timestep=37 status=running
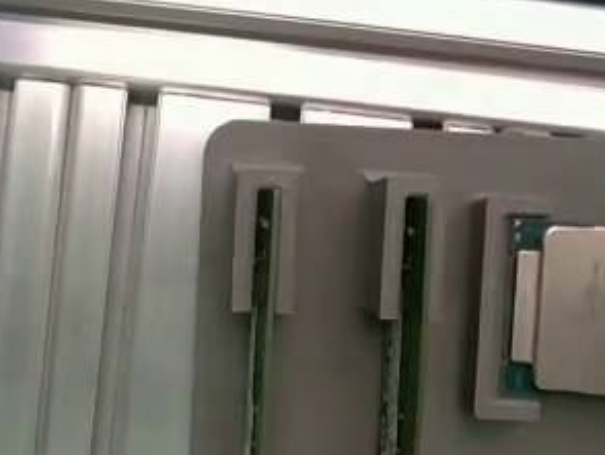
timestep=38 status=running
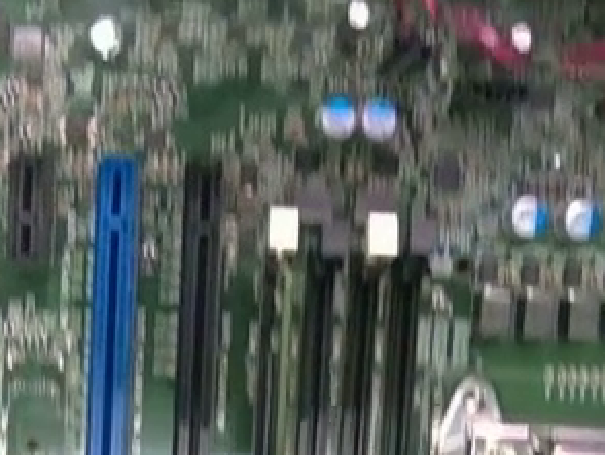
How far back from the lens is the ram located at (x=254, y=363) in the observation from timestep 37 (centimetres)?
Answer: Estimated at 20.7 cm.
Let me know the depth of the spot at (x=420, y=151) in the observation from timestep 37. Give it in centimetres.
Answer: Maybe 22.4 cm.
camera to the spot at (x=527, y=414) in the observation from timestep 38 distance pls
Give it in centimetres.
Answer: About 20.1 cm.
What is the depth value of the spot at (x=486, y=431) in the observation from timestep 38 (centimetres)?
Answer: The depth is 19.7 cm.
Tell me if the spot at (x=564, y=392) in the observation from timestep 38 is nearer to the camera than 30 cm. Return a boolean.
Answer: True
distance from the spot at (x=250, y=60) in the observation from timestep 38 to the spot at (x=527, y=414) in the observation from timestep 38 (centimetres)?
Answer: Roughly 10.9 cm.
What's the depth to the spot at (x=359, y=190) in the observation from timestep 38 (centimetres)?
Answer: It's 19.4 cm away.
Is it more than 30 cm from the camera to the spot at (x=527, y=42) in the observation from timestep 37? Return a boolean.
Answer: False
